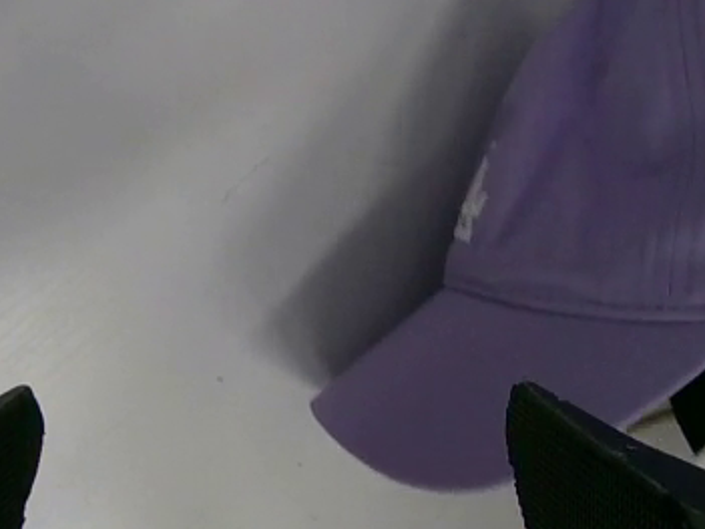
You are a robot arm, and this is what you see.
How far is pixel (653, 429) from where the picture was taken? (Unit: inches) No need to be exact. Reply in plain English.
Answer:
21 inches from the camera.
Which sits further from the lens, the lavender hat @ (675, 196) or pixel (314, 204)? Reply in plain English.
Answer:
Pixel (314, 204) is the farther one.
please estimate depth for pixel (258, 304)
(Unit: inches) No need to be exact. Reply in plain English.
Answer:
The camera is 12 inches from pixel (258, 304).
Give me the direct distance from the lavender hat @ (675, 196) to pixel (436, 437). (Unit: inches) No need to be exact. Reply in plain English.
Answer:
Approximately 4 inches.
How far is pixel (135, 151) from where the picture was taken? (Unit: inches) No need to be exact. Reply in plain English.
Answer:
10 inches.
